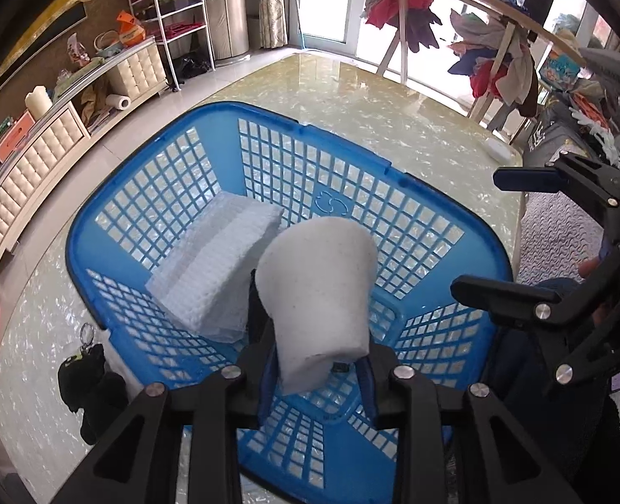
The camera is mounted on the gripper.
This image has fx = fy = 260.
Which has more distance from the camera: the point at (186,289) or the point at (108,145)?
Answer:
the point at (108,145)
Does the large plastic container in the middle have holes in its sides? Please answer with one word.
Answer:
Yes
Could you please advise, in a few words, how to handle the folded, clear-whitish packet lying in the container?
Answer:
Grip it gently, without squashing it.
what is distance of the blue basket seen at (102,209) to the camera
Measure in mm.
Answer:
139mm
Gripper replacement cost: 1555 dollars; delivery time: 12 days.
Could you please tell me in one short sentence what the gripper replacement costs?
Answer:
The gripper replacement costs 1555 dollars.
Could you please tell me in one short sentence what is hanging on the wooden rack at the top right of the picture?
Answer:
Clothes or pieces of fabric in various colours are hanging there.
